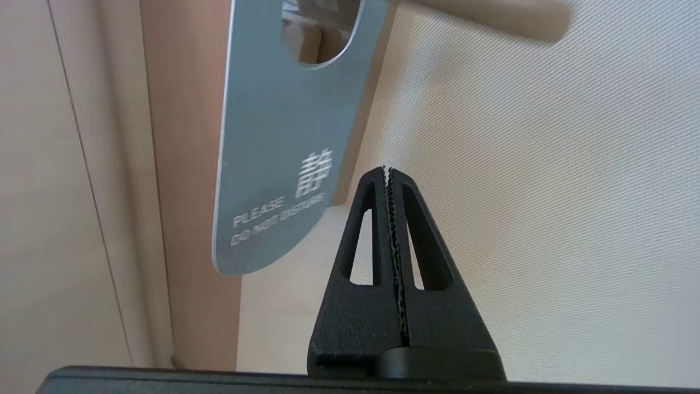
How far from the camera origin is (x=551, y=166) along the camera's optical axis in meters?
0.160

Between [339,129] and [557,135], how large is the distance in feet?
0.350

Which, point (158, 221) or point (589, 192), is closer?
point (589, 192)

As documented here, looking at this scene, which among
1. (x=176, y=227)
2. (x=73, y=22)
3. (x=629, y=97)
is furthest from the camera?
(x=176, y=227)

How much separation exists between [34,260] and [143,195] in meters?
0.168

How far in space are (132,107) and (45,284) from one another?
30.4cm

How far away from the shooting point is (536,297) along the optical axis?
7.31 inches

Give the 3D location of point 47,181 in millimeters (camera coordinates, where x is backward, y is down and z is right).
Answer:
(-466, -21, -408)

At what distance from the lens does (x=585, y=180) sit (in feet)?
0.501

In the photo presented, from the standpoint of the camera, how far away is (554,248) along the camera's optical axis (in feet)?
0.562

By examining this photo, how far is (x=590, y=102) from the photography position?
0.142 m

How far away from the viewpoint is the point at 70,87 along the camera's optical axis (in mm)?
430

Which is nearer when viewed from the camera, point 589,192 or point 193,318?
point 589,192

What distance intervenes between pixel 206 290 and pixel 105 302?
0.196 metres

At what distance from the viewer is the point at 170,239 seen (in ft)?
2.169

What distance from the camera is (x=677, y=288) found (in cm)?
14.4

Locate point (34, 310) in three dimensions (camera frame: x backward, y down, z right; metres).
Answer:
(-0.540, 0.177, -0.494)
